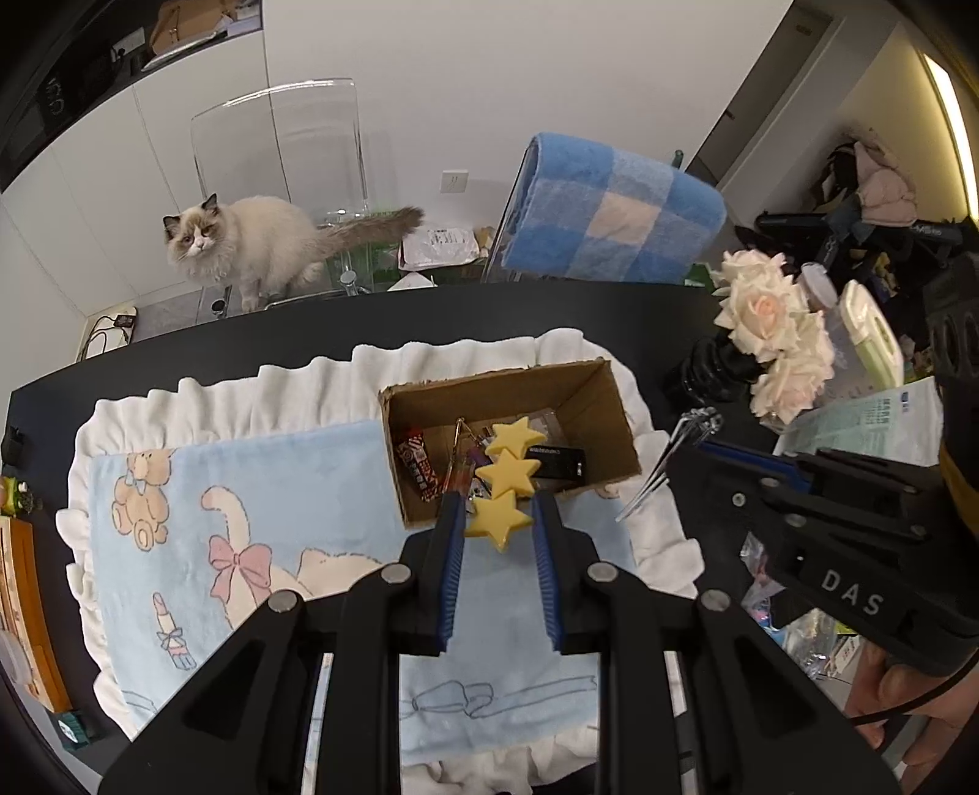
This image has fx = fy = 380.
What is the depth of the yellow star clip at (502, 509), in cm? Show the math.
Physical size ≈ 1.6 cm
Endpoints: (489, 537), (511, 490)
Size in the image = √((511 - 489)² + (537 - 490)²) = 52 px
Depth = focal length · physical size / size in the image = 380 · 1.6 / 52 = 11.7 cm
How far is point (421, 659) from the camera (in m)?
0.29
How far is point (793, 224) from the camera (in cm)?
155.7
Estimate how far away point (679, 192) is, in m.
0.52
